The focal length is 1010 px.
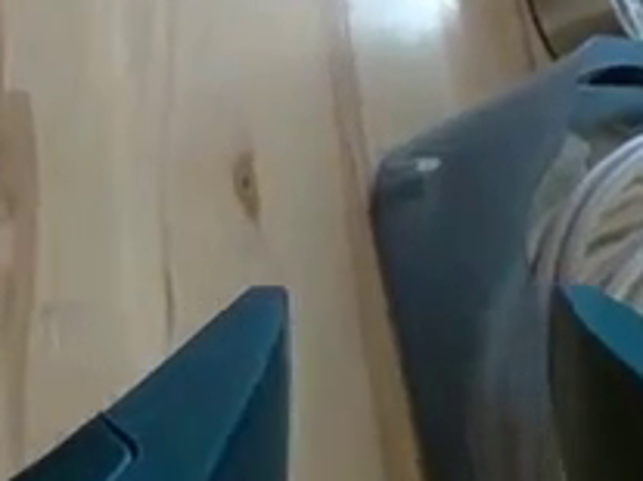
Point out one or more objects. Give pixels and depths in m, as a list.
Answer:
- grey tray (479, 330): 0.281 m

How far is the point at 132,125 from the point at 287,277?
0.201 ft

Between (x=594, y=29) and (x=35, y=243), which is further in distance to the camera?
(x=594, y=29)

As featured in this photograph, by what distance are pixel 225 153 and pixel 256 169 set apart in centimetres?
1.1

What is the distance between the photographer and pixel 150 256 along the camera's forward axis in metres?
0.26

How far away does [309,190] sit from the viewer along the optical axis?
0.30 metres

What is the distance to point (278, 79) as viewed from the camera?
0.30 metres

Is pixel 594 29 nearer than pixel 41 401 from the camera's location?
No

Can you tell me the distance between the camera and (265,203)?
285 mm

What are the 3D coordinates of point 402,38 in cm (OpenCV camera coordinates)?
(2.8, -6.9, 33.8)

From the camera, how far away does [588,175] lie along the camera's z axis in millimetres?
297

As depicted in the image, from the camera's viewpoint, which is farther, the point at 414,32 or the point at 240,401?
the point at 414,32

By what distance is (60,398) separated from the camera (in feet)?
0.77

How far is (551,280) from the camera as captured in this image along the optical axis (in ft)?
0.93

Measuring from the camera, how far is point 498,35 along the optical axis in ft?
1.23

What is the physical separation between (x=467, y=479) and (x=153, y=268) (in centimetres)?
11.1

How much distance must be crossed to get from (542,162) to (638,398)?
0.580ft

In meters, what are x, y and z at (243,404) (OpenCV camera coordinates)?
(-0.006, 0.012, 0.078)
